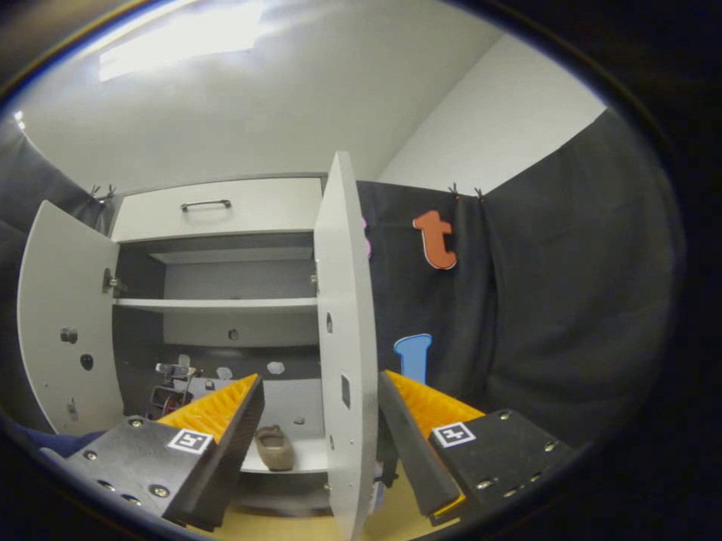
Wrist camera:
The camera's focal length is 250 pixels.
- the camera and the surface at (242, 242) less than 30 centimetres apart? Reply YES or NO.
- NO
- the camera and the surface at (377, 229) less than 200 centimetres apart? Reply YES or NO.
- YES
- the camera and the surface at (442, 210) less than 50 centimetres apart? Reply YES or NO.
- NO
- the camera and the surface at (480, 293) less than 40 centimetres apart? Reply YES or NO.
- NO
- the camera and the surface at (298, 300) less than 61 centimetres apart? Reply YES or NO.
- YES
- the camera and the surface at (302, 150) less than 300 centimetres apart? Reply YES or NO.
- YES
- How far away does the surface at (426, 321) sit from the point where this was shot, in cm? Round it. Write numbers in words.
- eighty-two centimetres
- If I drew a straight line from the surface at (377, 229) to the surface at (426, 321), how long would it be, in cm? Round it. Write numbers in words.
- forty-one centimetres
